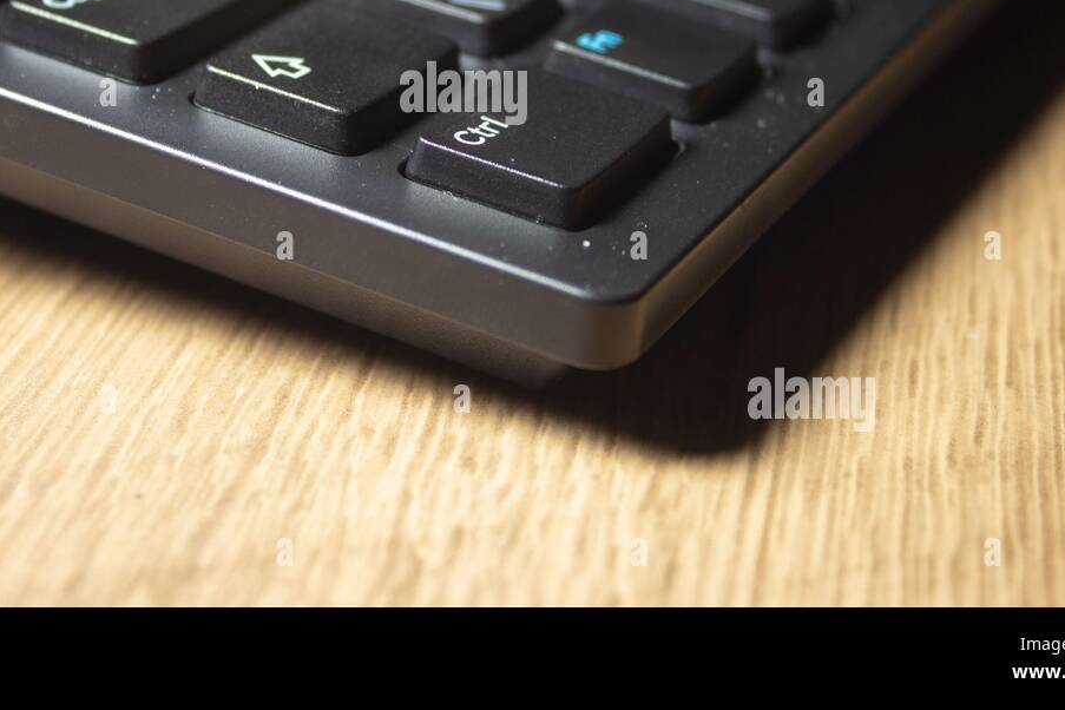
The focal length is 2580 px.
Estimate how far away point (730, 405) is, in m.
0.233
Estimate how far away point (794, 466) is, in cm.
22.6
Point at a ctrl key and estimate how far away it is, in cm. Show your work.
Location: (546, 151)
Endpoints: (406, 166), (669, 142)
Span in the image = √((669 − 406)² + (166 − 142)²) = 264 px
Real span ≈ 2.3 cm
Distance = focal length × real span / span in the image = 2580 × 2.3 / 264 = 22.5 cm
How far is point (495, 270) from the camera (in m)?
0.217
